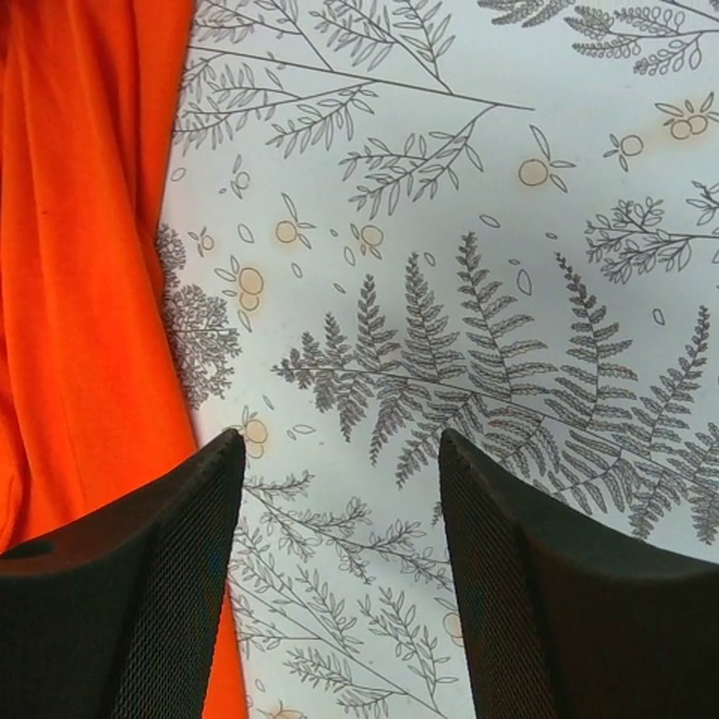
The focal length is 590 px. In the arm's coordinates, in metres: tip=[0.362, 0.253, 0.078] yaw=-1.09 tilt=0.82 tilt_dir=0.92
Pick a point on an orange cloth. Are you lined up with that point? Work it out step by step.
Orange cloth: pixel (33, 405)
Where the gripper would land if lowered vertically: (416, 396)
Offset right in the picture ≈ -0.173 m
Offset up in the picture ≈ -0.016 m
Picture right, in the arm's axes = (cos(yaw), sin(yaw)) = (cos(-1.09), sin(-1.09)) = (0.462, -0.887)
Picture up, in the arm's axes = (-sin(yaw), cos(yaw)) = (0.887, 0.462)
Move = offset right · picture right + offset up · picture up = -0.173 · (0.462, -0.887) + (-0.016) · (0.887, 0.462) = (-0.094, 0.146) m
Goal = tip + move = (0.362, 0.253) + (-0.094, 0.146) = (0.268, 0.399) m
Distance to move = √((-0.094)² + 0.146²) = 0.174 m
Lined up (within 0.02 m)? 0.174 ≥ 0.02, so no
